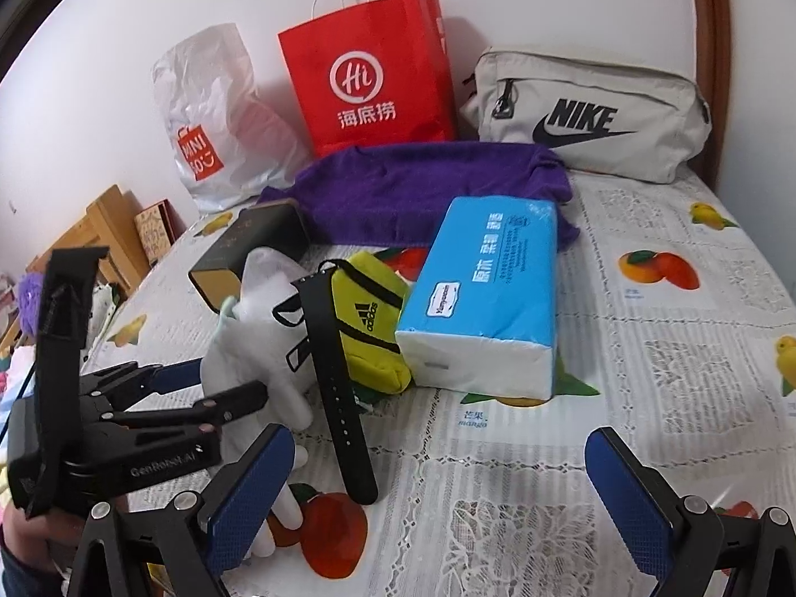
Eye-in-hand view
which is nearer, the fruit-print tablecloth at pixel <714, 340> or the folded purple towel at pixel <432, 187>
Closer: the fruit-print tablecloth
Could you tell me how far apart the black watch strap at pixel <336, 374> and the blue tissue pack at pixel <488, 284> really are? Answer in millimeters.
About 100 millimeters.
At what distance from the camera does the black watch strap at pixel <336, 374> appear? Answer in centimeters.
The depth is 18.3 centimeters.
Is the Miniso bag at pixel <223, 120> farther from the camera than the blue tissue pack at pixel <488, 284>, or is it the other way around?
The Miniso bag is deeper.
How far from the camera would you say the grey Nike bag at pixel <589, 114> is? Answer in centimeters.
That's 36.2 centimeters.
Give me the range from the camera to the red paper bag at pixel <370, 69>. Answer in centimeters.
Looks like 38.8 centimeters.
